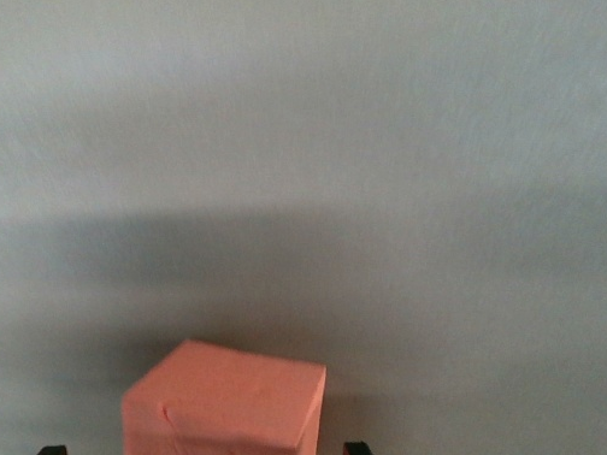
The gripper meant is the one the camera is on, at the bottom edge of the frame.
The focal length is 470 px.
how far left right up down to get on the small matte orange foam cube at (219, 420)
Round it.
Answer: Right 0.00 m, up 0.02 m.
